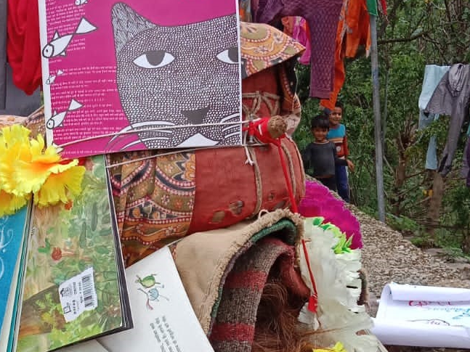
**Estimate how far the green illustrated book located at (73, 271) lies from the pink book cover located at (139, 14) in the physical scene. In millimetres, please.**
About 244mm.

